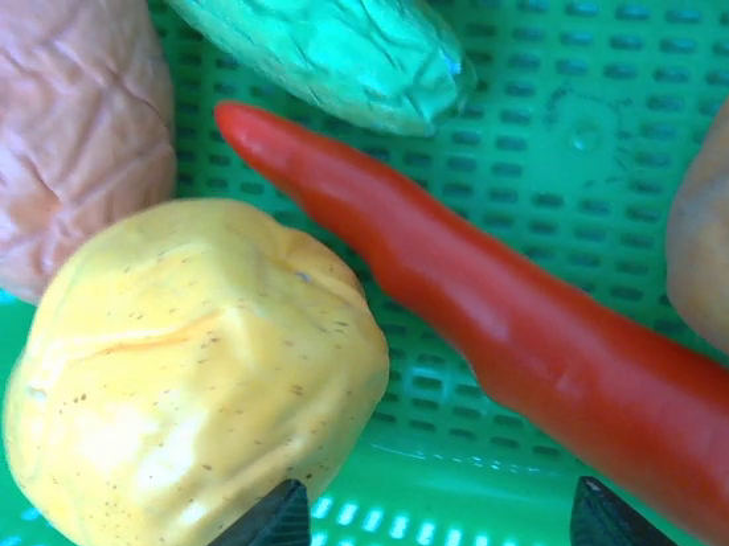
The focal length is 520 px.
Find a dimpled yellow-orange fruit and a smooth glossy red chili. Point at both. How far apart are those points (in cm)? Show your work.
Dimpled yellow-orange fruit: at (185, 384), depth: about 8.2 cm
Smooth glossy red chili: at (556, 357), depth: about 11.1 cm
Difference across the image: about 6.6 cm
Depth difference = 11.1 - 8.2 = 2.9 cm
Straight-line distance = sqrt(difference across the image^2 + depth difference^2) = sqrt(6.6^2 + 2.9^2) = 7.2 cm
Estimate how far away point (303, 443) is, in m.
0.091
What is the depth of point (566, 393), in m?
0.112
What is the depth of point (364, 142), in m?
0.140
